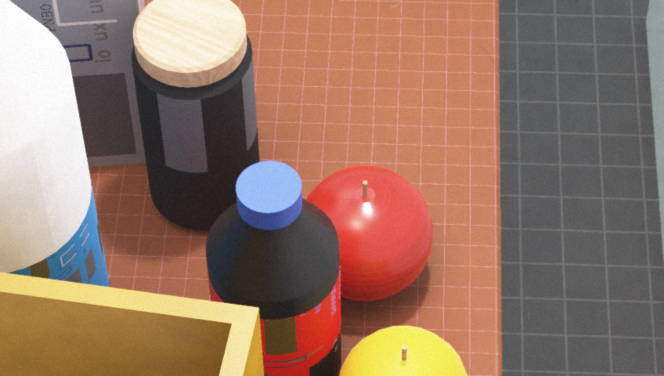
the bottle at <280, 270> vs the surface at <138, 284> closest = bottle at <280, 270>
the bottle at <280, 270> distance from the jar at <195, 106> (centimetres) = 11.7
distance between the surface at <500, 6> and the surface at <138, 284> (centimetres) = 105.0
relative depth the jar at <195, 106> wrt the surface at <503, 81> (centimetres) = -98.6
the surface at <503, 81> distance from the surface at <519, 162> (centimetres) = 10.5
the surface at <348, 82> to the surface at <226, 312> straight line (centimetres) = 38.3
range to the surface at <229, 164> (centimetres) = 100.5
